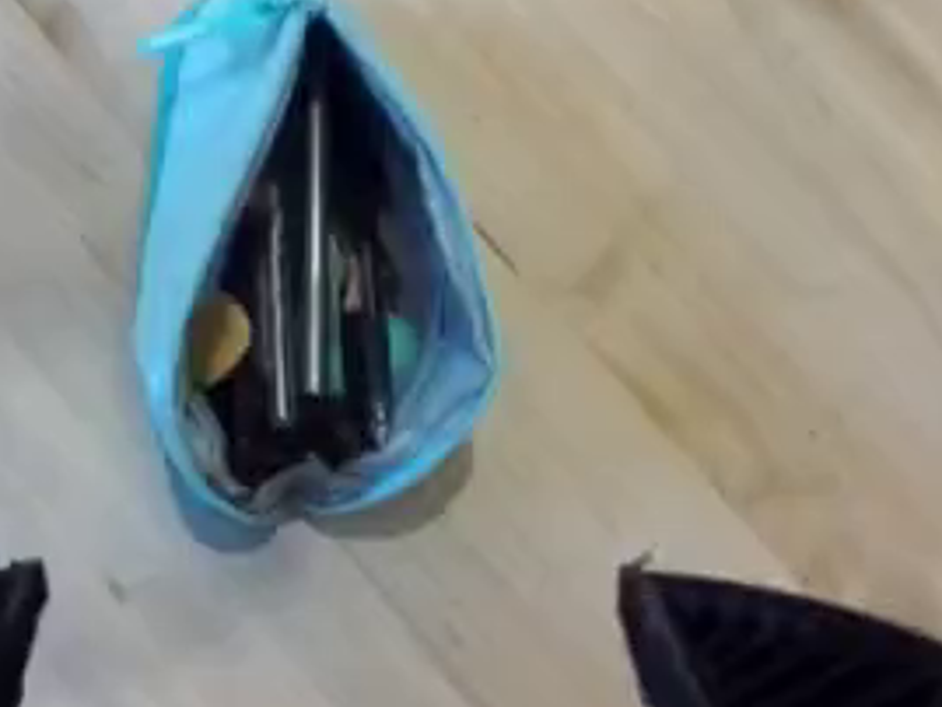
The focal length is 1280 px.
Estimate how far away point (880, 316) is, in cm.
55.3
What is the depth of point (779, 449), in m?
0.529
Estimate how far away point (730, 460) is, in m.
0.525
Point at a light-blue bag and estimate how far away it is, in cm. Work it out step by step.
Location: (229, 47)
Edges: (141, 263), (454, 187)
Span in pixels = sqrt((454 - 141)^2 + (263 - 187)^2) = 322 px
Real span ≈ 11.4 cm
Depth = focal length * real span / span in pixels = 1280 * 11.4 / 322 = 45.3 cm
